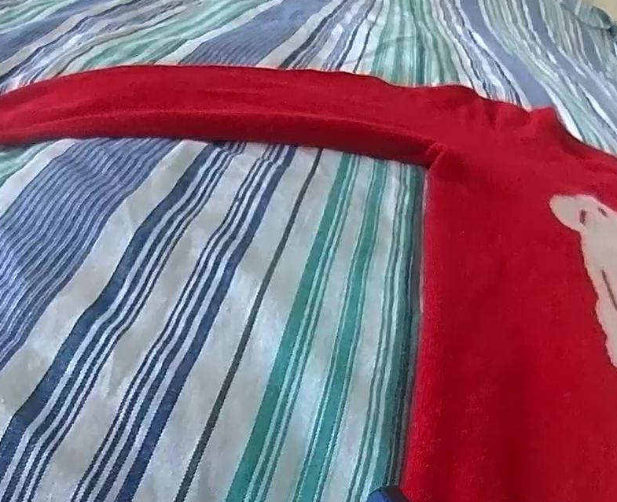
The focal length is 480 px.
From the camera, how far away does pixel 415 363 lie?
0.184m

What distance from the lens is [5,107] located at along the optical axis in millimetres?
267

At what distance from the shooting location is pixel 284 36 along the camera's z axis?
44.8 cm

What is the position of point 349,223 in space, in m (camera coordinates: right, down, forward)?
(0.020, -0.014, 0.234)

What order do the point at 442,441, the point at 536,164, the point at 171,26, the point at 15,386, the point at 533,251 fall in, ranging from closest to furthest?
the point at 15,386, the point at 442,441, the point at 533,251, the point at 536,164, the point at 171,26

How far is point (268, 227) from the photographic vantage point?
0.216m

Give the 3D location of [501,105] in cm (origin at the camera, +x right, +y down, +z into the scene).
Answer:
(19.0, -14.2, 42.2)

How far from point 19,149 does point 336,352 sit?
201 millimetres

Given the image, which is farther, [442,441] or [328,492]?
[442,441]

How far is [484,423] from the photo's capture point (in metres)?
0.168

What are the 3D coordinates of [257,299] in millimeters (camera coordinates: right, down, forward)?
(-20, 19, 184)

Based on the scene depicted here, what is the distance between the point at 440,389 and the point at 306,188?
12.0 centimetres

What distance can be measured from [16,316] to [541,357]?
22.2cm

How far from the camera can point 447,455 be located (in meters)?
0.154

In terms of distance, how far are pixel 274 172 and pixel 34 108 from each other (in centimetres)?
16.3

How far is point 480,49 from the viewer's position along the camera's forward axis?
0.671 m

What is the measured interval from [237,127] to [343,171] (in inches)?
2.52

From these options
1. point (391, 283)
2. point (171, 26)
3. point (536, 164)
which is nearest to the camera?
point (391, 283)

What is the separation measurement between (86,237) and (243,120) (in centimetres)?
12.2

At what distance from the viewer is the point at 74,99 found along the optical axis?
0.905ft

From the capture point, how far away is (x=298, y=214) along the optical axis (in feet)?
0.750

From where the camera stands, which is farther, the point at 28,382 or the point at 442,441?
the point at 442,441
